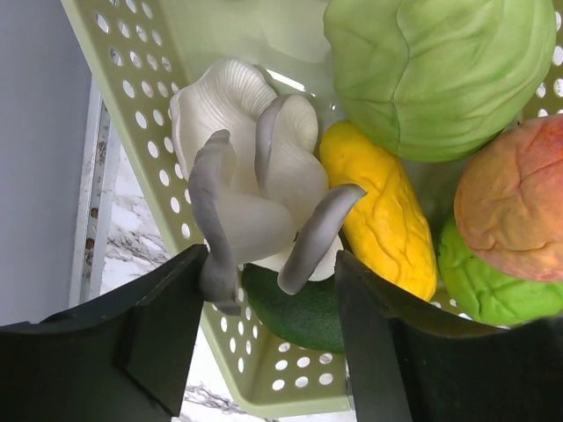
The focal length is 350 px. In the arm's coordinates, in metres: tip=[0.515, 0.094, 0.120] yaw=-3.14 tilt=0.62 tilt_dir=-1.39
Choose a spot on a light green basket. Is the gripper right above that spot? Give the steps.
Light green basket: pixel (123, 97)
Spot straight below the gripper: (269, 258)
Error right in the picture ≈ -0.070 m
Error up in the picture ≈ 0.069 m
Picture right, in the arm's axes = (cos(yaw), sin(yaw)) = (cos(-3.14), sin(-3.14)) = (-1.000, -0.002)
Picture up, in the arm's axes = (-sin(yaw), cos(yaw)) = (0.002, -1.000)
Move = error right * picture right + error up * picture up = -0.070 * (-1.000, -0.002) + 0.069 * (0.002, -1.000) = (0.070, -0.069) m
New position = tip + move = (0.515, 0.094) + (0.070, -0.069) = (0.585, 0.025) m
Length of the move = sqrt(0.070^2 + (-0.069)^2) = 0.098 m
Lined up (within 0.02 m)? 0.098 >= 0.02, so no
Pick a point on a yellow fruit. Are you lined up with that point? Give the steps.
Yellow fruit: pixel (378, 211)
Spot straight below the gripper: (269, 258)
Error right in the picture ≈ 0.052 m
Error up in the picture ≈ 0.011 m
Picture right, in the arm's axes = (cos(yaw), sin(yaw)) = (cos(-3.14), sin(-3.14)) = (-1.000, -0.002)
Picture up, in the arm's axes = (-sin(yaw), cos(yaw)) = (0.002, -1.000)
Move = error right * picture right + error up * picture up = 0.052 * (-1.000, -0.002) + 0.011 * (0.002, -1.000) = (-0.052, -0.011) m
New position = tip + move = (0.515, 0.094) + (-0.052, -0.011) = (0.463, 0.083) m
Length of the move = sqrt((-0.052)^2 + (-0.011)^2) = 0.053 m
Lined up (within 0.02 m)? 0.053 >= 0.02, so no
